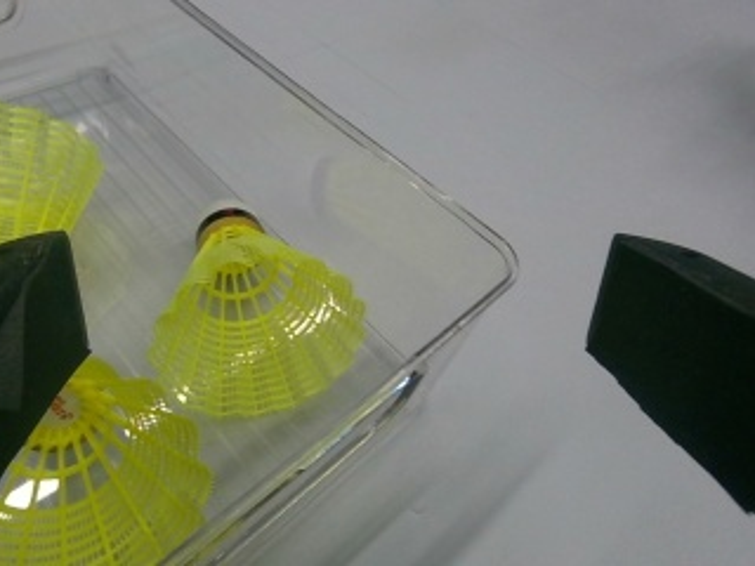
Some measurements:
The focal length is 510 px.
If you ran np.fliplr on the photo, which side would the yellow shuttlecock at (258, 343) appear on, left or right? right
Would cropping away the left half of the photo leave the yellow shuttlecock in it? no
